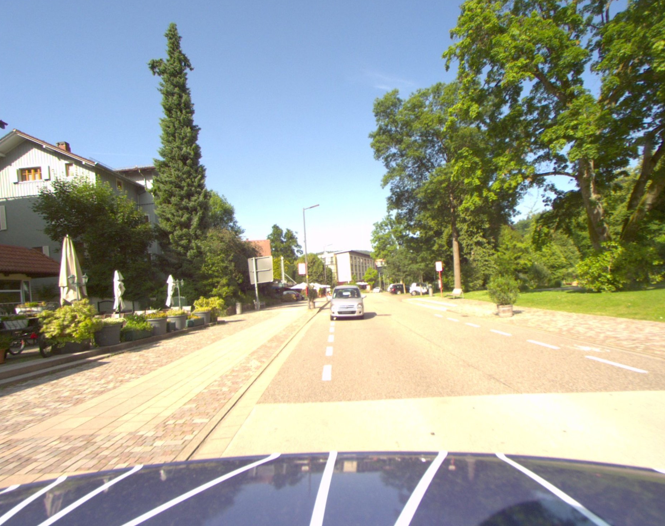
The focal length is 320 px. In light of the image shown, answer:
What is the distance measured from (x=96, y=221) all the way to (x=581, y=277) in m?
29.3

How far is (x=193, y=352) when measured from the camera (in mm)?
9152

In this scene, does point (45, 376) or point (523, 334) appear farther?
point (523, 334)

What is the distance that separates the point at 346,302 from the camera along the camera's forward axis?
1569cm

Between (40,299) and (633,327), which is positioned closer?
(633,327)

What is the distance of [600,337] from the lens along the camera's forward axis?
28.0 feet

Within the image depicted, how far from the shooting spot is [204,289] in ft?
68.8

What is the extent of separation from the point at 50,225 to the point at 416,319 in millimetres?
26297

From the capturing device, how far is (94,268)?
2100cm

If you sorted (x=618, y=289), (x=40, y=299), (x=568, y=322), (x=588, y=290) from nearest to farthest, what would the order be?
(x=568, y=322) → (x=618, y=289) → (x=588, y=290) → (x=40, y=299)

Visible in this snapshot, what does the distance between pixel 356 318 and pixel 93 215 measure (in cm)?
1821

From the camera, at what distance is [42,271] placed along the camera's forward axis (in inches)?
663

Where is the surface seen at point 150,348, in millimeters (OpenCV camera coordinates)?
(-5868, 2773, 10316)

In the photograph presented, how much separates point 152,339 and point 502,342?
11.3 meters

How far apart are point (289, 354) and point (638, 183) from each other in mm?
20723

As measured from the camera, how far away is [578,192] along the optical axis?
66.6ft

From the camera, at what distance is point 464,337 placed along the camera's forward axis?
964 centimetres

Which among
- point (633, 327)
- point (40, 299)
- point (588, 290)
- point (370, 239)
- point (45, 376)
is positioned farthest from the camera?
point (370, 239)

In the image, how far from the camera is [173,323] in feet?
42.0

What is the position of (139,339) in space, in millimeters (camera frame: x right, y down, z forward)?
(-6216, 2496, 10331)

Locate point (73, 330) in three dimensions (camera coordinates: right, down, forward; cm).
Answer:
(-666, 174, 827)

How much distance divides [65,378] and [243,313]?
1606cm

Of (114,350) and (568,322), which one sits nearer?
(114,350)
